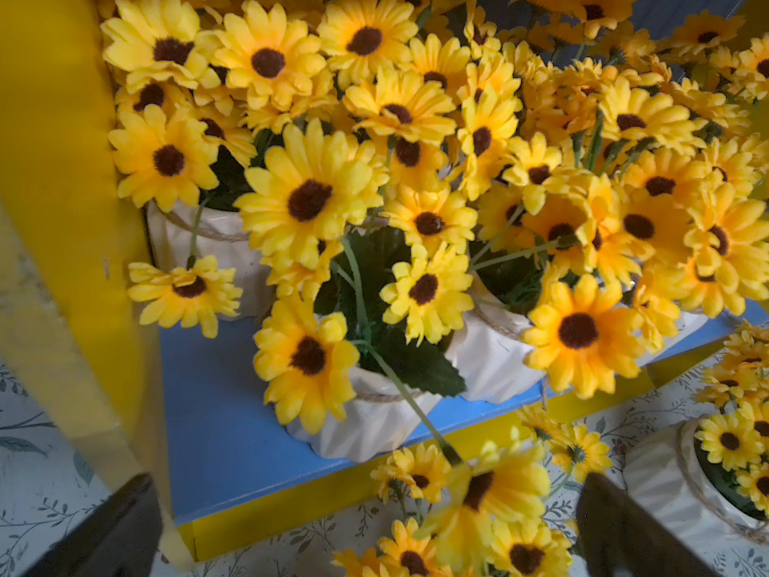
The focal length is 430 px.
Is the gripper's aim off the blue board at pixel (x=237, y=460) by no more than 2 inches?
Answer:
no
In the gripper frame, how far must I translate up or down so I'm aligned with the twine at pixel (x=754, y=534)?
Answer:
A correction of 9.5 inches down.
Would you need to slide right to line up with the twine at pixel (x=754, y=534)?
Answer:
yes
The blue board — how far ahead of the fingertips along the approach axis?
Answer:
Estimated 3.3 inches.
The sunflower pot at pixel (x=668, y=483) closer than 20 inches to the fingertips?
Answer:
yes
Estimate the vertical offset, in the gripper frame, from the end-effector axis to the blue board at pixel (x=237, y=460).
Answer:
The gripper's vertical error to the blue board at pixel (x=237, y=460), expressed in its own frame, is 3.7 inches down.
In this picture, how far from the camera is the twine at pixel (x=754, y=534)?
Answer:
It's 12.9 inches away.
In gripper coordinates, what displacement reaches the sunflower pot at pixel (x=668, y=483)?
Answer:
Move 10.1 inches right, 9.4 inches down and 7.0 inches forward.
